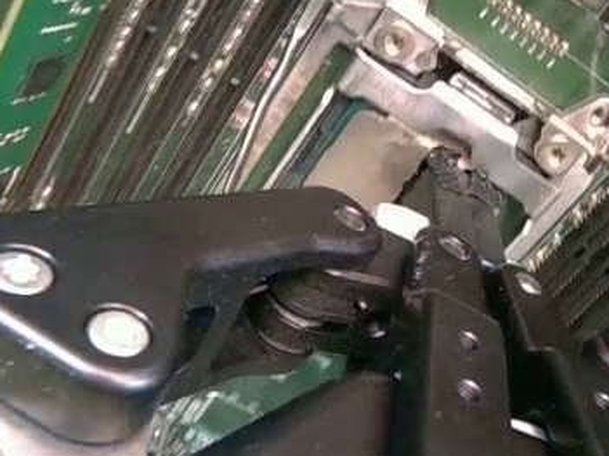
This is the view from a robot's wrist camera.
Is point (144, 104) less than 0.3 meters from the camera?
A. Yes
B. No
A
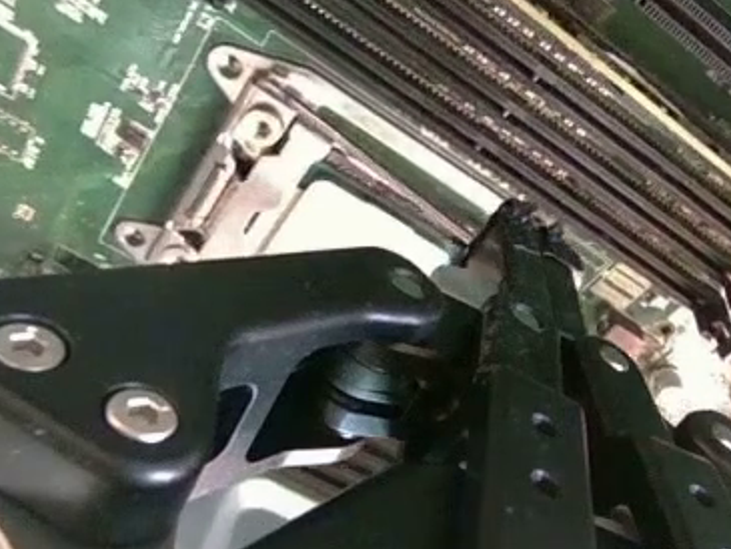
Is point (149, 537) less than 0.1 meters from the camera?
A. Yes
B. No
A
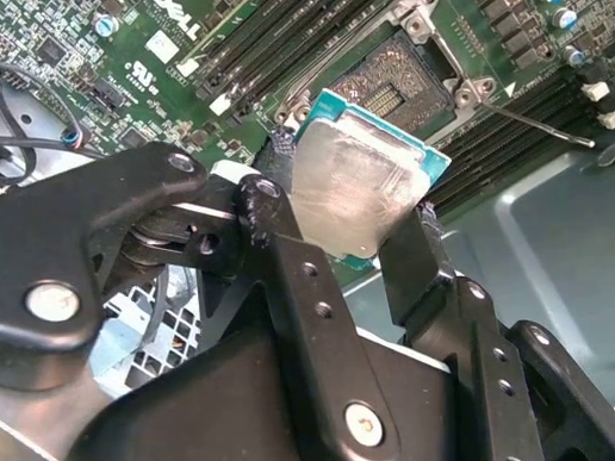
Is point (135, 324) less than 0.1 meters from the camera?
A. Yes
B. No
B
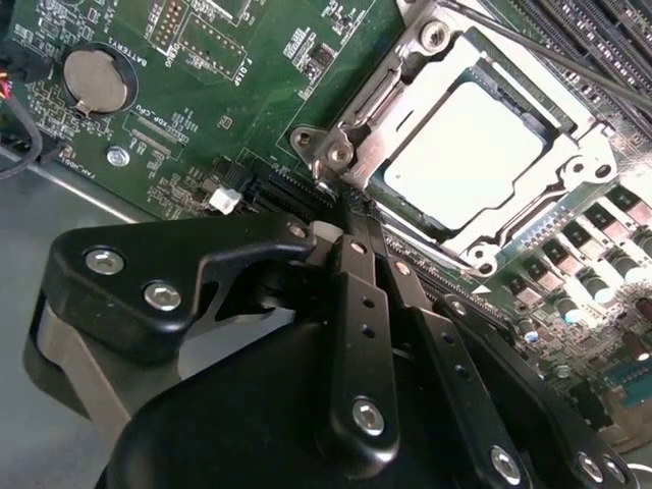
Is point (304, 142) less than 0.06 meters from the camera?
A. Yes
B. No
B
